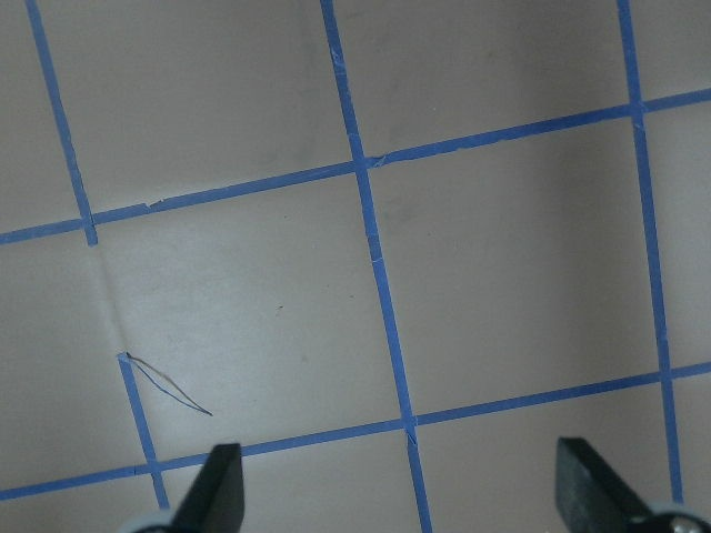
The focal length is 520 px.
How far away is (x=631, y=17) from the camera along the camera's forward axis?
16.71 inches

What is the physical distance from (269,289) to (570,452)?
1.170 ft

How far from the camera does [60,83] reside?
1.441ft

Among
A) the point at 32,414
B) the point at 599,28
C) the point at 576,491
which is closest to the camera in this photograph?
the point at 576,491

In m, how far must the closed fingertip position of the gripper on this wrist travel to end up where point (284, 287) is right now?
0.315

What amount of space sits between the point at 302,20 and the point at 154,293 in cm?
26.9

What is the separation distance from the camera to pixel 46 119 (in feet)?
1.457

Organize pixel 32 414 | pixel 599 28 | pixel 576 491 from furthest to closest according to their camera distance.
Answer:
1. pixel 32 414
2. pixel 599 28
3. pixel 576 491

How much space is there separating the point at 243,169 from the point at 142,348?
189 millimetres

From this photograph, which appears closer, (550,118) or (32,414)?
(550,118)

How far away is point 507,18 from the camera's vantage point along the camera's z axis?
16.77 inches

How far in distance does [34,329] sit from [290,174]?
0.276m

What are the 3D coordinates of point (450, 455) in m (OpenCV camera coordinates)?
(0.087, 0.178, 0.486)

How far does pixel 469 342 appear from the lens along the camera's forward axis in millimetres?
469

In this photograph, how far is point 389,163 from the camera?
44.5cm

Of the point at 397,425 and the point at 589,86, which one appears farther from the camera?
the point at 397,425

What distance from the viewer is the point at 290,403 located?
1.575 feet

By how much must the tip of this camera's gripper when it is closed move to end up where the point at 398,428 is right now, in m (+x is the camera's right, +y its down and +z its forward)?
(0.026, 0.093, 0.322)

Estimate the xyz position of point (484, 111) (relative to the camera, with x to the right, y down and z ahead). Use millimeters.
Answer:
(108, -131, 438)

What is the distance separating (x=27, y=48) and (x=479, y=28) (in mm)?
382

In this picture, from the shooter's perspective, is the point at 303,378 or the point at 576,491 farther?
the point at 303,378

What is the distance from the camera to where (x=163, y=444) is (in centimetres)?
48.8

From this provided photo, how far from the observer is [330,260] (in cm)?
45.9

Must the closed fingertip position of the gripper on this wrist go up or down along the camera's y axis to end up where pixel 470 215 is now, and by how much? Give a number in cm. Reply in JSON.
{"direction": "up", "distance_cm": 10.2}

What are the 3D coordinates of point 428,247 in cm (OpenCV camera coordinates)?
(6.2, -1.7, 45.6)

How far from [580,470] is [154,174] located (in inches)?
16.42

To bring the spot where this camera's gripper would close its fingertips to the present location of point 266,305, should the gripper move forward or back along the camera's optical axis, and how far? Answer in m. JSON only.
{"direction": "forward", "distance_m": 0.306}
